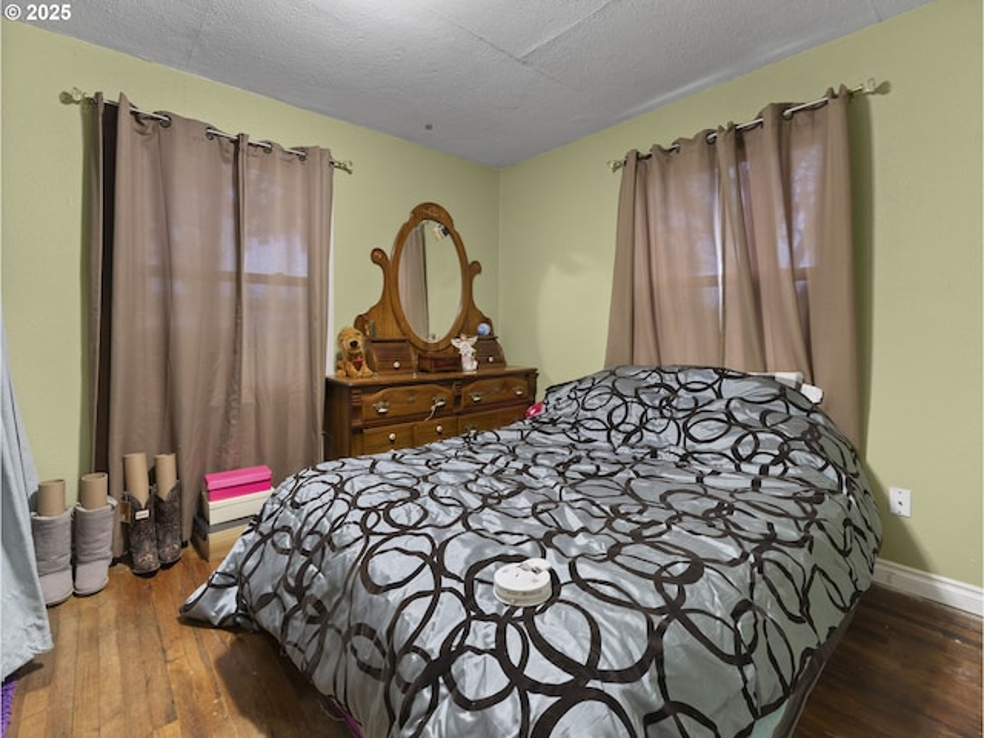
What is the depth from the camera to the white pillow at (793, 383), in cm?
209.1
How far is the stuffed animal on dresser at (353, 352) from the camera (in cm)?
290.0
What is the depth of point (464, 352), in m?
3.294
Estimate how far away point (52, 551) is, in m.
1.897
